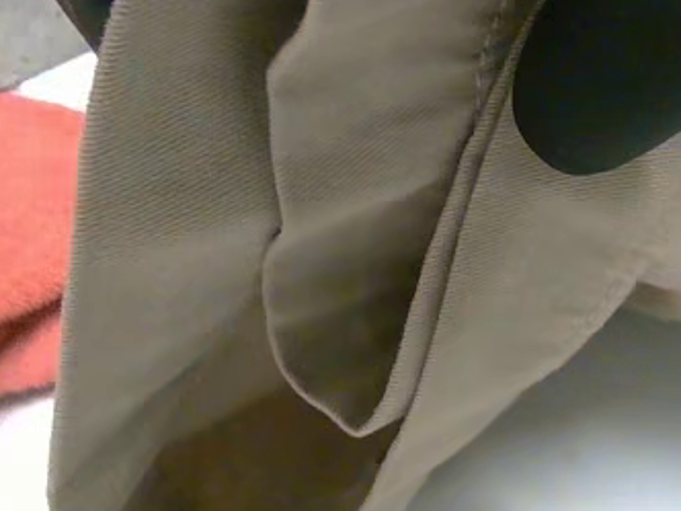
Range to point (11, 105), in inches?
15.8 inches.
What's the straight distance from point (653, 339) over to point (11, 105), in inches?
12.4 inches.
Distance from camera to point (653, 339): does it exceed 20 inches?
No.
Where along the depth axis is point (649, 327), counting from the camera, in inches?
10.4 inches.
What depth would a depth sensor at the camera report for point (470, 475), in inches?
9.3 inches.
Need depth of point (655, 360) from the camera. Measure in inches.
10.0 inches.
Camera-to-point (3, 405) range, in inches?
11.2 inches.
